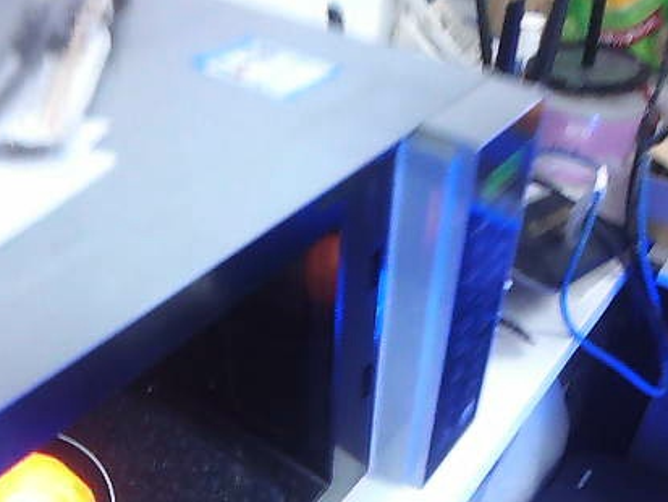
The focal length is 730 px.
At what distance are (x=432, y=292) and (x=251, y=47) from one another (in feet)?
0.526

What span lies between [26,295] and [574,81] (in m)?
0.731

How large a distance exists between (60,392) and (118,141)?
130mm

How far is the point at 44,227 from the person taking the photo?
0.831 ft

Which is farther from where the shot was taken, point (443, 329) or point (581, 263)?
point (581, 263)

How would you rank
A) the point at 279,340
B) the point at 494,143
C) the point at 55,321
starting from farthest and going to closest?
1. the point at 279,340
2. the point at 494,143
3. the point at 55,321

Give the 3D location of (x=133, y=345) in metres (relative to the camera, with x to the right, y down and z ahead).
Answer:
(-0.062, 0.029, 0.225)

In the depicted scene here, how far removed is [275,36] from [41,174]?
0.579ft

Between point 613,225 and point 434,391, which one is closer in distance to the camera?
point 434,391

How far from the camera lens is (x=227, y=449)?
445mm

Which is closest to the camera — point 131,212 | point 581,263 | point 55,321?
point 55,321

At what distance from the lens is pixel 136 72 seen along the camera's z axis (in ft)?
1.186

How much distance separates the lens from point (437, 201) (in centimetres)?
33.7

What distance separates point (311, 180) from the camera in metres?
0.289

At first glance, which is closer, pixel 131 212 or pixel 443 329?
pixel 131 212

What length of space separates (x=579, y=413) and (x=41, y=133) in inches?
28.05

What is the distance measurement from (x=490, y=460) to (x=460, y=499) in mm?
53

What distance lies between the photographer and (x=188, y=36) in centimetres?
40.4

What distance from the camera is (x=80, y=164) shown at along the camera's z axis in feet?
0.942

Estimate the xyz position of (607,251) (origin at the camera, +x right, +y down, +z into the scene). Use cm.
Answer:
(25.5, 0.1, 68.9)

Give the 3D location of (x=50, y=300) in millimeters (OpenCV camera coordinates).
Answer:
(-86, 15, 224)

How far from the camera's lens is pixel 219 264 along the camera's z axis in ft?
0.805

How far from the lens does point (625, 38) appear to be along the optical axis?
901mm
